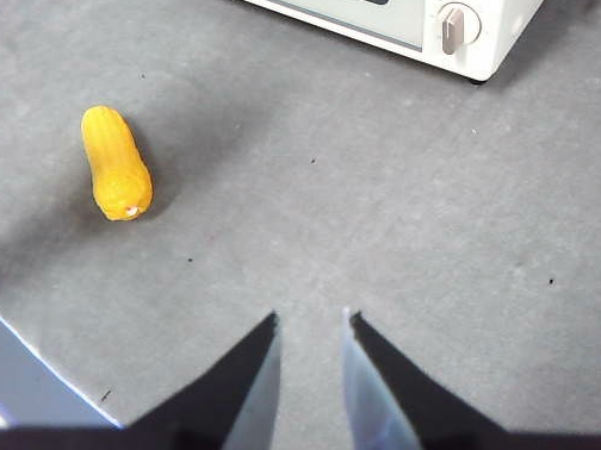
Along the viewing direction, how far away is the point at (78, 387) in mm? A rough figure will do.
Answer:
Around 392 mm.
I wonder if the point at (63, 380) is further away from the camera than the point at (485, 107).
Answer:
No
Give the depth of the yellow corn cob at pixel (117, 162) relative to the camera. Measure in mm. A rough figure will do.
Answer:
Approximately 450 mm.
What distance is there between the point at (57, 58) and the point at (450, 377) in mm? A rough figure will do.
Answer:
They're about 513 mm apart.
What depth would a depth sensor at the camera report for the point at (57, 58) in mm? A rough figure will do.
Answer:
Looks like 590 mm.
